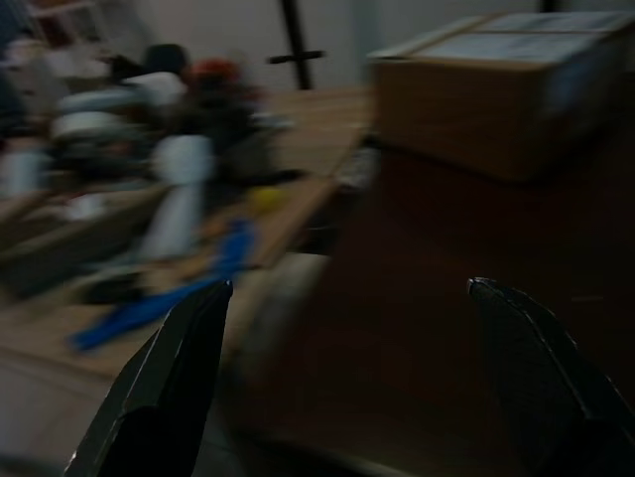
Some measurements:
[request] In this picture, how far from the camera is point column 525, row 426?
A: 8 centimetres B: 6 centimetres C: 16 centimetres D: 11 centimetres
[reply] A
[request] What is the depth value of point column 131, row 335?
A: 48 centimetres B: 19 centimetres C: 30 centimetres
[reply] C
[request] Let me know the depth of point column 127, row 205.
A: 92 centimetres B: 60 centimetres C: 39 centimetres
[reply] C
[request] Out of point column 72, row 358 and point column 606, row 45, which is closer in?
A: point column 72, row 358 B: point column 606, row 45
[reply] A
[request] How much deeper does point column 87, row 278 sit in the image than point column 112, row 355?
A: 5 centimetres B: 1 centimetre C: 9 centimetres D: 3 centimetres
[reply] C
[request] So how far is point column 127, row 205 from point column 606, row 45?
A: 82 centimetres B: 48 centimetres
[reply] B
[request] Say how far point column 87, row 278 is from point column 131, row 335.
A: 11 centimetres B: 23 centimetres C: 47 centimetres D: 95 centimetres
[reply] A
